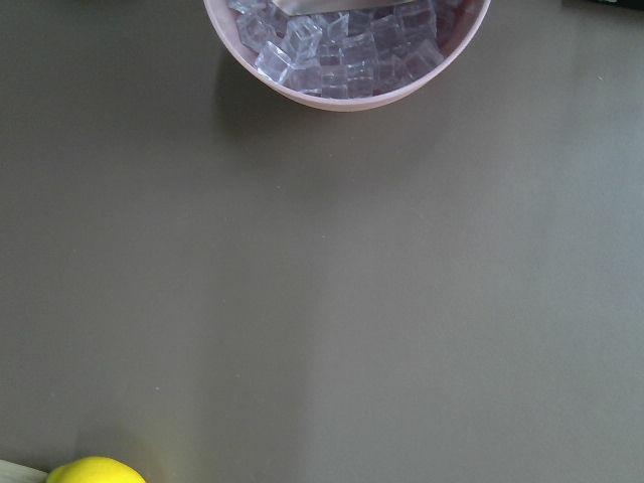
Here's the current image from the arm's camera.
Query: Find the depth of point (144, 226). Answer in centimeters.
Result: 41.1 centimeters
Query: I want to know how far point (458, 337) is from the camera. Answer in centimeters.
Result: 39.3 centimeters
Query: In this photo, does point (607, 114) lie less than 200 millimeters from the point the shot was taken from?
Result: no
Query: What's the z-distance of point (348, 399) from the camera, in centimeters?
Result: 39.5 centimeters
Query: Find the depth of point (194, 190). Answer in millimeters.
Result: 411 millimeters
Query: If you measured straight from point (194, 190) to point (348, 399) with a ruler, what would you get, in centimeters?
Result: 22.5 centimeters
